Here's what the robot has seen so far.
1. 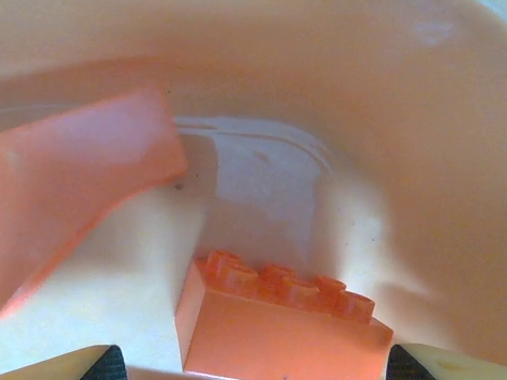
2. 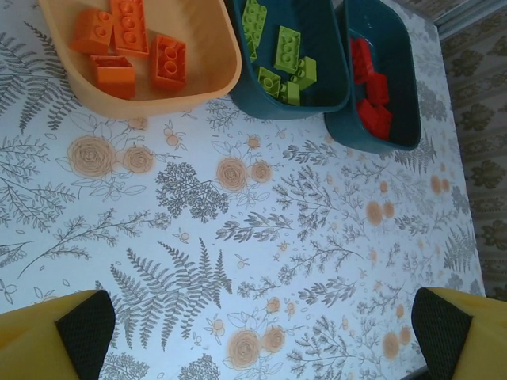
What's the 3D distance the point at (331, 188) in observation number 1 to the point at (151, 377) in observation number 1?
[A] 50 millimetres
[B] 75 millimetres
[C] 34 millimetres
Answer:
[B]
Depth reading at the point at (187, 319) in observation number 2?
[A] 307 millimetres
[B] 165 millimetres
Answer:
[A]
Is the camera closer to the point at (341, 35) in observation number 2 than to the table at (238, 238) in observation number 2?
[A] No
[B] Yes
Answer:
[A]
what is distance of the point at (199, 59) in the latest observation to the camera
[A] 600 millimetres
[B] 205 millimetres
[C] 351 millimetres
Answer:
[C]
